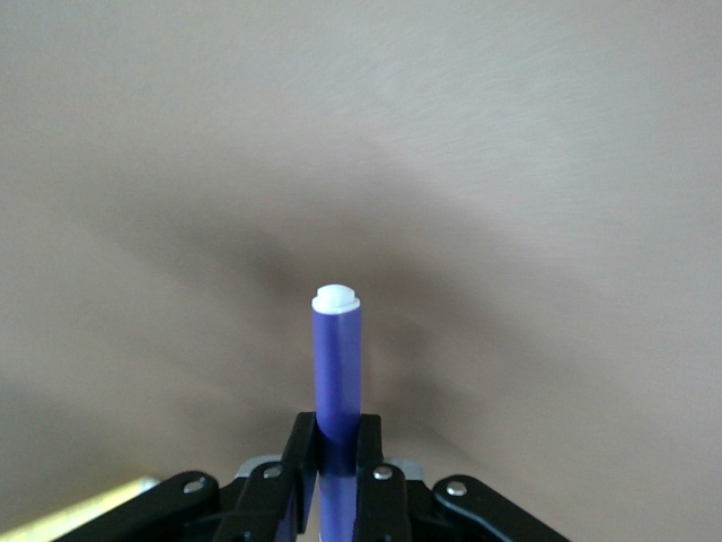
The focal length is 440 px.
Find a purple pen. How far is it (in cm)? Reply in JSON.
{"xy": [336, 307], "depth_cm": 13.5}
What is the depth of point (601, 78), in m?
0.14
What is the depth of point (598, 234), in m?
0.15
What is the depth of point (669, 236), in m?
0.15
